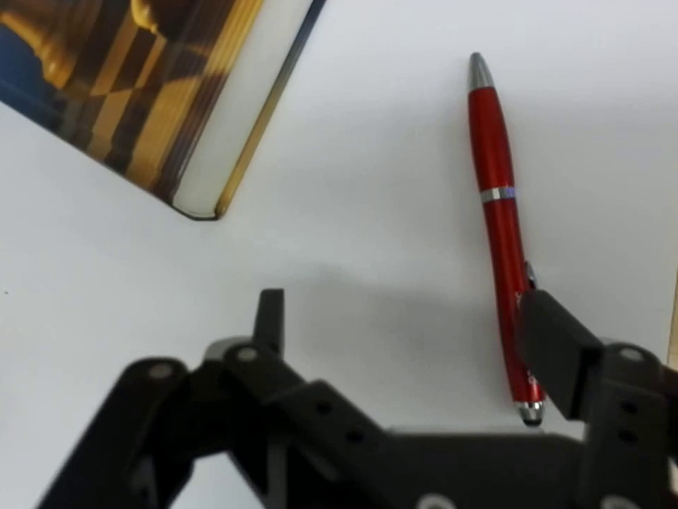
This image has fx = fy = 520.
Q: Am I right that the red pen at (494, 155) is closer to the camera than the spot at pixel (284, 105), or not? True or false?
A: true
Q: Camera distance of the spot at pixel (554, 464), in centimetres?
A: 9.0 centimetres
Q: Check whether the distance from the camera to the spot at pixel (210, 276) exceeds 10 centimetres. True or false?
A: true
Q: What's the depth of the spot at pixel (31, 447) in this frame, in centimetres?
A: 27.1 centimetres
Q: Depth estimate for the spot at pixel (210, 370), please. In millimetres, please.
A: 119 millimetres
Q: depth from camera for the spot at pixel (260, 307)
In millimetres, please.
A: 144 millimetres
